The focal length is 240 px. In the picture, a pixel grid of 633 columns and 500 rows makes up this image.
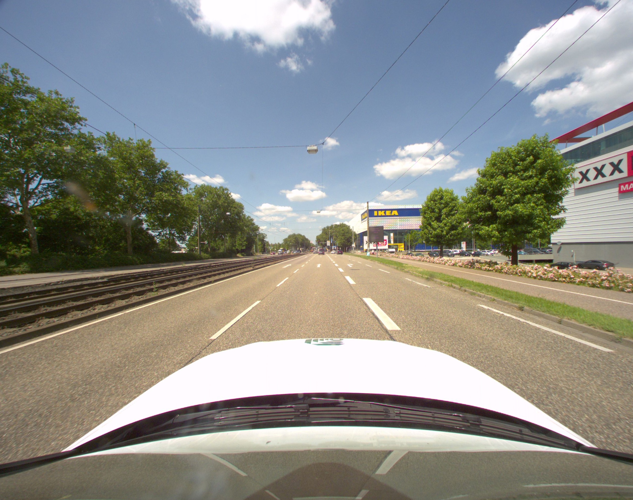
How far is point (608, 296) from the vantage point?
6.62 m

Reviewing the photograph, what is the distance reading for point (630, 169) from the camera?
4235cm

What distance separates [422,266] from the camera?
63.2ft

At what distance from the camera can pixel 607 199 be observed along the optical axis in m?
46.4

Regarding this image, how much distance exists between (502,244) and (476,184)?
4073 millimetres

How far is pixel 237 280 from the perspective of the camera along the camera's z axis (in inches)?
484

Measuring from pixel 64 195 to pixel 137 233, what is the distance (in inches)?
455

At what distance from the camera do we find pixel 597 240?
48253 mm

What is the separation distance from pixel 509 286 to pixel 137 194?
34.4 metres

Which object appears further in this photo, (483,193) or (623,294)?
(483,193)

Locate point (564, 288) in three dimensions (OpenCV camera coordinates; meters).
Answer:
(8.27, 1.32, 8.03)

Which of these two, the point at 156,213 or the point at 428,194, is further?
the point at 156,213

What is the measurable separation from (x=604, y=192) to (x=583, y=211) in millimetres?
4990

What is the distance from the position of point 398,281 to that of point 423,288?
2031mm

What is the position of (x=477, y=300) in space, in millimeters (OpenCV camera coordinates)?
(4567, 1505, 6920)

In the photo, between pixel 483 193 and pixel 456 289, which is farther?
pixel 483 193

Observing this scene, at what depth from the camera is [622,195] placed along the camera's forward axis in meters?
43.9

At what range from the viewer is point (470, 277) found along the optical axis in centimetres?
1126

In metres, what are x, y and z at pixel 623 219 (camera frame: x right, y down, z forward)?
(56.13, -5.42, 43.97)

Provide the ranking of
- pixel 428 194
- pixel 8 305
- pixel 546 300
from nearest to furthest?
pixel 546 300
pixel 8 305
pixel 428 194

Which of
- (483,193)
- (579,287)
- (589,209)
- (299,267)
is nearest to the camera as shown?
(579,287)

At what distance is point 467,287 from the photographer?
27.8ft

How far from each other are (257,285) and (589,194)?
2828 inches
